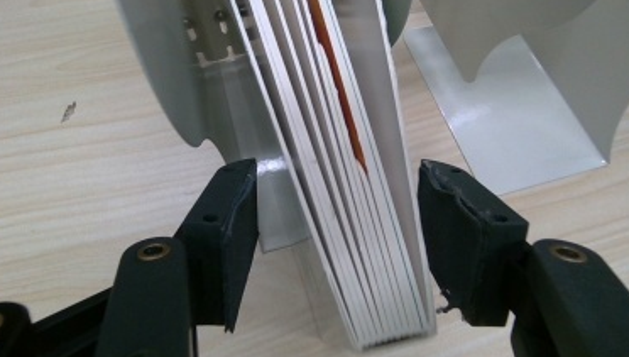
[request] The spot at pixel (27,65) further away than the spot at pixel (247,298)? Write 1 for yes and 0 for no.
[reply] 1
[request] The spot at pixel (90,34) further away than the spot at pixel (274,202)? Write 1 for yes and 0 for no.
[reply] 1
[request] The spot at pixel (144,134) further away than the spot at pixel (460,342)? Write 1 for yes and 0 for no.
[reply] 1
[request] Tell me the distance between the camera and the spot at pixel (7,90).
[reply] About 241 mm
[request] If you stretched a string from the spot at pixel (460,342) straight to the spot at pixel (90,34), how long would it be?
[reply] About 313 mm
